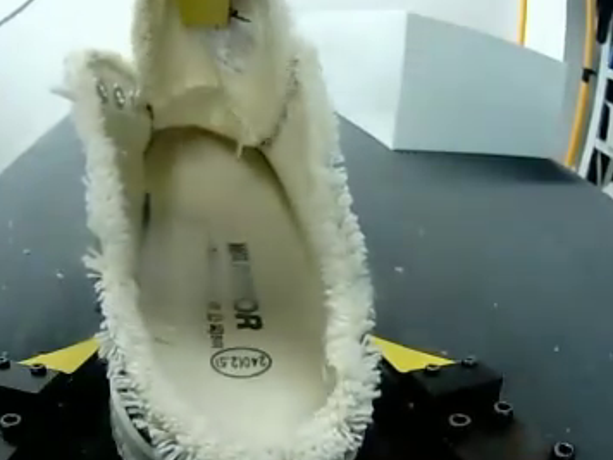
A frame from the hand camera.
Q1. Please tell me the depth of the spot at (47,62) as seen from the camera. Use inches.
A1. 43.7 in

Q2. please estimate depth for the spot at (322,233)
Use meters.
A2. 0.104 m

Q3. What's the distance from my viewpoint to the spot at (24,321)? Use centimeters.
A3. 11.9 cm

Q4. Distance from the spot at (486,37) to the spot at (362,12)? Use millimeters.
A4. 148 mm

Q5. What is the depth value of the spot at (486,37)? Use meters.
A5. 0.325 m

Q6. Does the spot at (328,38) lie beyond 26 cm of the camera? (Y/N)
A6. Y

